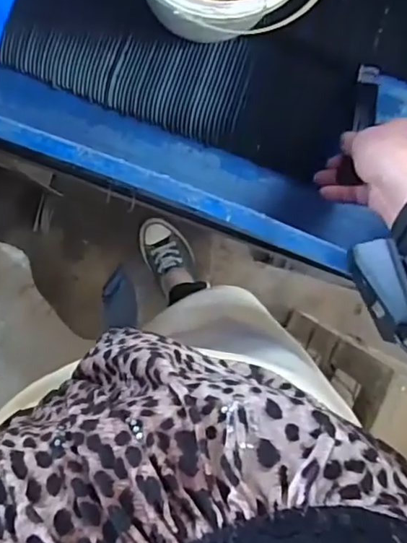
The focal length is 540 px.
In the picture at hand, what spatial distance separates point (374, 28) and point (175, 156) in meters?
0.228

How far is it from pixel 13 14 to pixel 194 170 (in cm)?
23.5

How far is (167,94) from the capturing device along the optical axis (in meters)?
0.551

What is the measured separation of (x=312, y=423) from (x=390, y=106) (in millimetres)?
460

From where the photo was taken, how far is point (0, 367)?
558 mm

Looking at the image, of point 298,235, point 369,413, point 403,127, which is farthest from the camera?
point 369,413

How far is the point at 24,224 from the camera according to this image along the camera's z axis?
1141 mm

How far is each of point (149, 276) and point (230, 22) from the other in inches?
32.47

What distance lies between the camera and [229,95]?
0.556 m

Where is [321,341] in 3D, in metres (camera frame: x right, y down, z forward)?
(0.220, 0.133, 1.072)

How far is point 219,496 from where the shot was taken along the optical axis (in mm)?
172

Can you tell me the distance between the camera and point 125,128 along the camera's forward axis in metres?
0.552

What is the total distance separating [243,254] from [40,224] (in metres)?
0.456

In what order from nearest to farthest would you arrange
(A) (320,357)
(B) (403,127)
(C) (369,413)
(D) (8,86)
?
(B) (403,127) → (D) (8,86) → (C) (369,413) → (A) (320,357)

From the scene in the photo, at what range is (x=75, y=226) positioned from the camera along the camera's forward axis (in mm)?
1155

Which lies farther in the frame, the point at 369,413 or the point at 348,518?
the point at 369,413

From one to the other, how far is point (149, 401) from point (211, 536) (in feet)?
0.195

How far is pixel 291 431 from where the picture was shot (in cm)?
19.5

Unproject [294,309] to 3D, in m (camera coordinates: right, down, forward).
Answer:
(0.198, 0.085, 1.252)

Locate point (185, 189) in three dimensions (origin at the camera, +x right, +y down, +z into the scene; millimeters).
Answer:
(-15, -63, 416)

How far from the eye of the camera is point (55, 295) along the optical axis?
116.3 cm

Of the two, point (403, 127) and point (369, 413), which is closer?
point (403, 127)

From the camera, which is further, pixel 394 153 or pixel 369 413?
pixel 369 413
